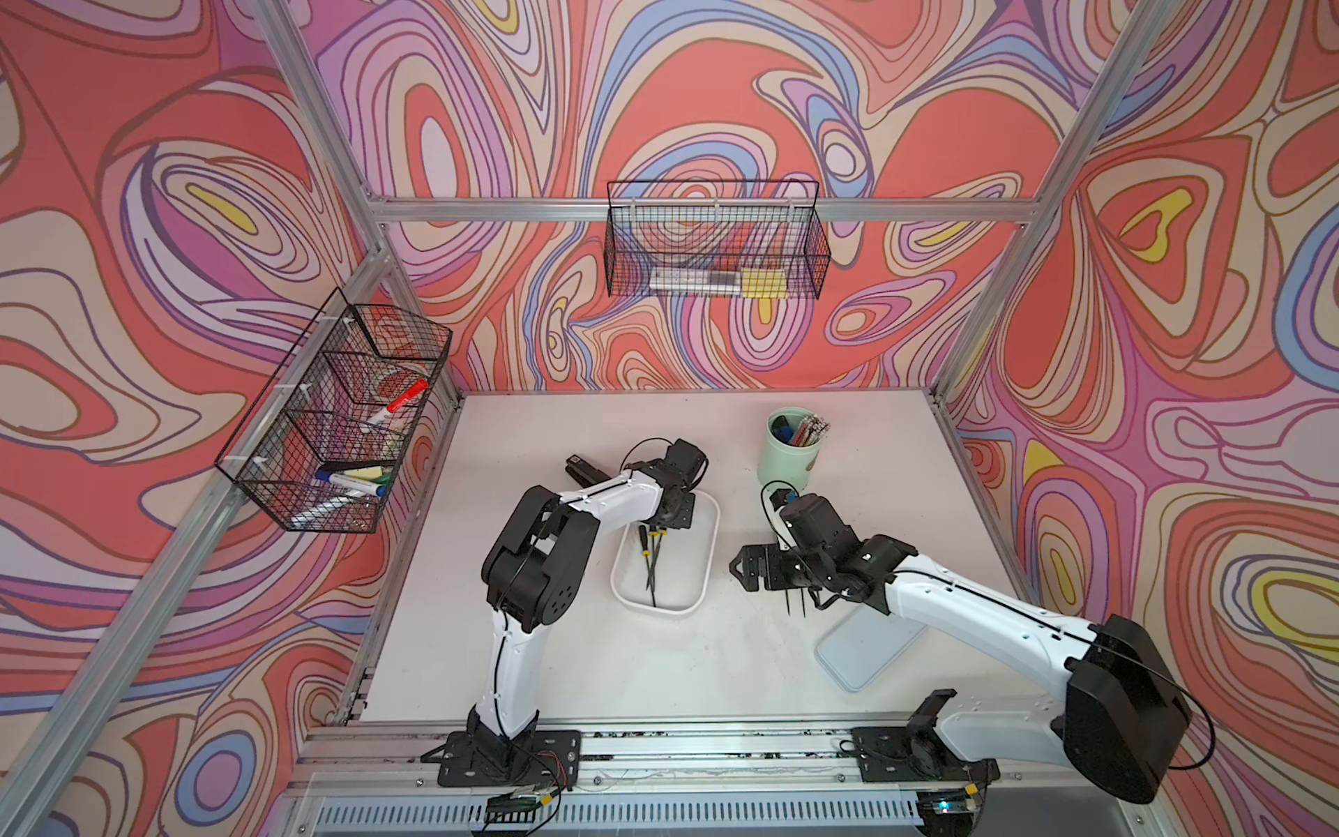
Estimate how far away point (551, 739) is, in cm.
76.0
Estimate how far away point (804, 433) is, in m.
0.925
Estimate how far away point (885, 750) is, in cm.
75.3
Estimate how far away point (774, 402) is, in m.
1.227
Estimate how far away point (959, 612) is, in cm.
51.1
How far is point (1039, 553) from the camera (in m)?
0.947
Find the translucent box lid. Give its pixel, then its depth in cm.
(856, 651), 82.8 cm
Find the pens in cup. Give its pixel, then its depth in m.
(812, 427), 0.918 m
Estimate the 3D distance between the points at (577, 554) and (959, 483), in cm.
87.7
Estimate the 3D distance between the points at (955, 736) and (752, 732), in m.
0.290
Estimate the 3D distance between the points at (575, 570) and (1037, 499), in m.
0.874
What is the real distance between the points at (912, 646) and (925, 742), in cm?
20.1
